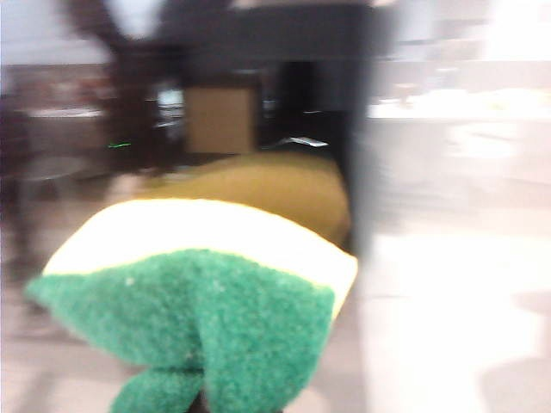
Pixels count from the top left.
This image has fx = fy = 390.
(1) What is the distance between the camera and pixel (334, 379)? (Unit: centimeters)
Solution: 77.6 centimeters
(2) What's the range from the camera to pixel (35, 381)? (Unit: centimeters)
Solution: 77.8 centimeters
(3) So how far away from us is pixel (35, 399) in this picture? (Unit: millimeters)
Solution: 740 millimeters
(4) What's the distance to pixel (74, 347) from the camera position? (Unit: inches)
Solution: 33.6 inches
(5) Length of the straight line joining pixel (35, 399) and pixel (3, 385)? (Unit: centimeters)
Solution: 8.7 centimeters
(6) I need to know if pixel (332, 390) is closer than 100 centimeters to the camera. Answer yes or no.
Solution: yes
